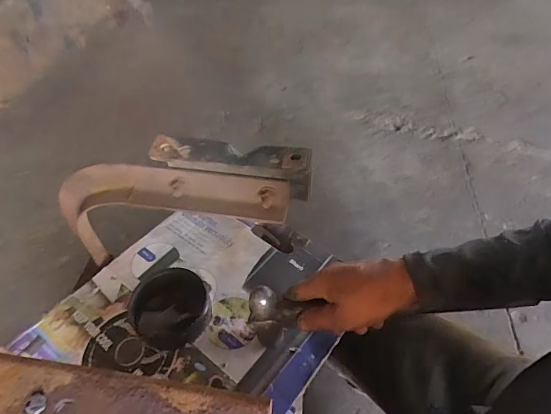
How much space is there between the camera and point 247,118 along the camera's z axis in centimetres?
134.3

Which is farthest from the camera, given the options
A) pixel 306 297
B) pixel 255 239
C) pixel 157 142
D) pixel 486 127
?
pixel 486 127

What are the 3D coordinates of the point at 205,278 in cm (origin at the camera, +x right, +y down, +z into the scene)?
(-10.0, 10.2, 56.9)

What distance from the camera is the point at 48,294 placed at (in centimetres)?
94.3

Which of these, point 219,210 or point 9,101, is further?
point 9,101

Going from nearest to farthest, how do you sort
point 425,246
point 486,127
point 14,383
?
point 14,383 → point 425,246 → point 486,127

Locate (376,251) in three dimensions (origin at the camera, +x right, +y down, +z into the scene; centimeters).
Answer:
(23.5, 10.4, 92.5)

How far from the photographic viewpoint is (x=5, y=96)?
989mm

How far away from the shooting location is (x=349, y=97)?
1.262 metres

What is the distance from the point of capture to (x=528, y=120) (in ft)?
3.943

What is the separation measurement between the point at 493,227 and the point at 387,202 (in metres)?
0.255

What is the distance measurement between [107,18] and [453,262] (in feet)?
5.011

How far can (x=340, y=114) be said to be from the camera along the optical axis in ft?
4.037

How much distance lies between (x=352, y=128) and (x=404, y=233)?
0.411 meters

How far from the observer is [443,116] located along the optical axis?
1221 millimetres

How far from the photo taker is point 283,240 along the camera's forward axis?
628 millimetres

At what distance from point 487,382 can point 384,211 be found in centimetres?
58.0

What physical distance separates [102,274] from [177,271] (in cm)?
12.9

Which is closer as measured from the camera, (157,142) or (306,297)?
(157,142)

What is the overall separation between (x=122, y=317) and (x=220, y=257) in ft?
0.515

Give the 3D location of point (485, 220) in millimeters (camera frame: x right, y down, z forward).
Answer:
(515, 32, 973)

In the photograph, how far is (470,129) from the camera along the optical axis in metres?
1.183

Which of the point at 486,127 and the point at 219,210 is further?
the point at 486,127
